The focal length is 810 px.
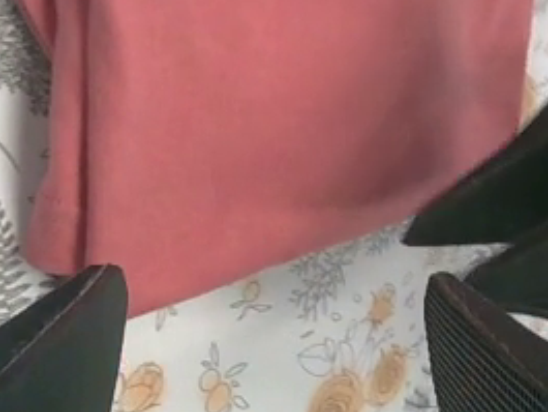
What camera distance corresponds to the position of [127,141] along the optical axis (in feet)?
0.736

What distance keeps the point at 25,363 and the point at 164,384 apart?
0.193 m

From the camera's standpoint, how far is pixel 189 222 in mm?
250

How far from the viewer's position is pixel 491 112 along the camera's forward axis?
38.0cm

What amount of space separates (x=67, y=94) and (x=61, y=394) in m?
0.123

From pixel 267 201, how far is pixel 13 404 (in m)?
0.189

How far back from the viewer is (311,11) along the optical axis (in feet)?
0.905

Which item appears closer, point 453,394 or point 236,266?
point 453,394

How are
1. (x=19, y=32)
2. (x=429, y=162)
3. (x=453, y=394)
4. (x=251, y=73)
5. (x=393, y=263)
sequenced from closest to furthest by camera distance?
1. (x=453, y=394)
2. (x=19, y=32)
3. (x=251, y=73)
4. (x=429, y=162)
5. (x=393, y=263)

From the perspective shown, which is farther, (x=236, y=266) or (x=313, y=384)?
(x=313, y=384)

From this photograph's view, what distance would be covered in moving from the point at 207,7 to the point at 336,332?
16.8 cm

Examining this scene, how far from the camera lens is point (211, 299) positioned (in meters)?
0.297

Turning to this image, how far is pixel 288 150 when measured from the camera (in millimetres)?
283

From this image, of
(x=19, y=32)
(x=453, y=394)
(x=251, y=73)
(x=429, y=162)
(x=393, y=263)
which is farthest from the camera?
(x=393, y=263)

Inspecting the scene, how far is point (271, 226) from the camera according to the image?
0.281 m

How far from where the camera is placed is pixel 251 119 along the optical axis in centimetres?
26.3

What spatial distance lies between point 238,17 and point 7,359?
0.565 feet

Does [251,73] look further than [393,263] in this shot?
No

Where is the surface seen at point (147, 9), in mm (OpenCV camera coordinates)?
(-35, -54, 222)

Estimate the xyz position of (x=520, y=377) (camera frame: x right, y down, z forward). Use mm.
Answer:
(28, 20, 93)

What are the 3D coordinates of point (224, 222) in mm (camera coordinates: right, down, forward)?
(-16, 5, 262)

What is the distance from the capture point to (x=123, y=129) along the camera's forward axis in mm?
222

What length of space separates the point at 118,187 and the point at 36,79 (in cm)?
3.9
